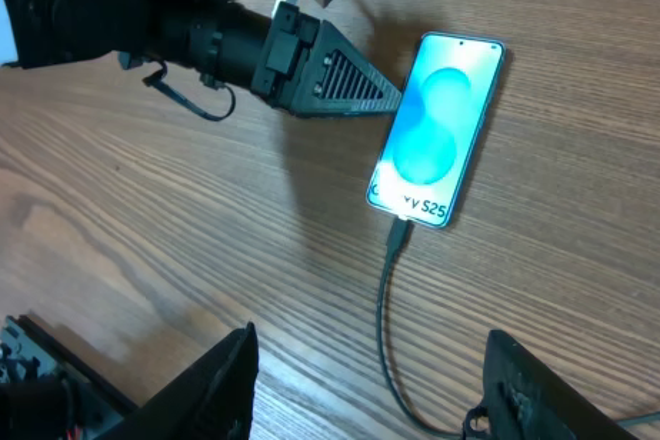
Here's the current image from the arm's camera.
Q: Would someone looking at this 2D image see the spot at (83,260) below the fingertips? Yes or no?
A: No.
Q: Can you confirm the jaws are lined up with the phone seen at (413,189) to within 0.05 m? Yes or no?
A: No.
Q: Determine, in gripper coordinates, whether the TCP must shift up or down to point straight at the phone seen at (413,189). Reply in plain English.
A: In the end effector's frame, the vertical direction toward the phone seen at (413,189) is down.
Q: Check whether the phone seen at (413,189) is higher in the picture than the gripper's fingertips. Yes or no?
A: Yes.
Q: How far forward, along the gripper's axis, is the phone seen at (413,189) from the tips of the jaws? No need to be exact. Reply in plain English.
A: Counting only the direction the gripper points, the phone seen at (413,189) is ahead of the jaw tips by 0.25 m.
